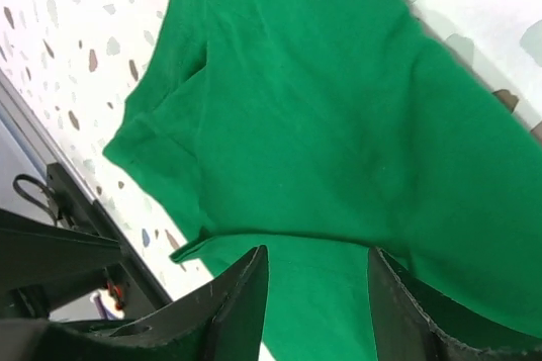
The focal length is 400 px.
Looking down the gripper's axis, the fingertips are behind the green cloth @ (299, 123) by 60 mm.
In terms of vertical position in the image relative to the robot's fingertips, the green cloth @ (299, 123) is further up.
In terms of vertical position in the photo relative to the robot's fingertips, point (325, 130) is further up.
